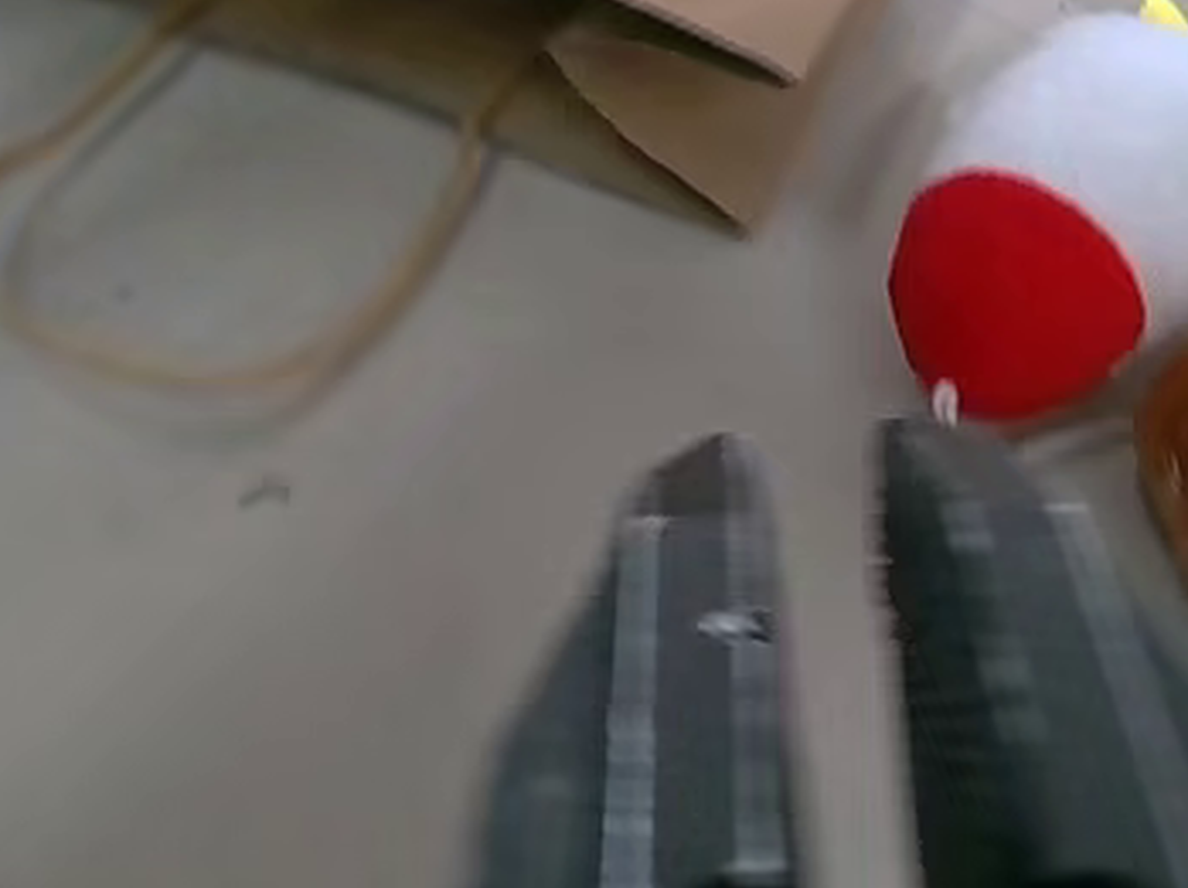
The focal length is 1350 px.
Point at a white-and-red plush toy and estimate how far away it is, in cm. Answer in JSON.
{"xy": [1131, 185], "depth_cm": 23.3}
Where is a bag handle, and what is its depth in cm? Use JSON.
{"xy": [338, 348], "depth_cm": 24.3}
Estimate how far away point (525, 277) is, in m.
0.260
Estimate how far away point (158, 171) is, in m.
0.265
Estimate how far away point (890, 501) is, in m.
0.088
